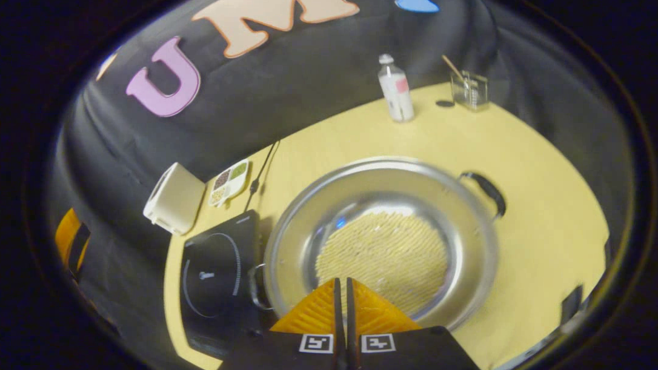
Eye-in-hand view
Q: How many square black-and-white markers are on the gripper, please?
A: There are two square markers on the gripper.
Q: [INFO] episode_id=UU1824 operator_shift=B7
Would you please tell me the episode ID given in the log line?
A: UU1824
Q: camera to the black induction cooktop at [216, 274] distance pls
(Unit: centimetres) Answer in JSON.
A: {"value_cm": 27.6}
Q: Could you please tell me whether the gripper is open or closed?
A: The gripper looks closed or very nearly closed.
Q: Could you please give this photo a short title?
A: Gripper over a cooking workspace
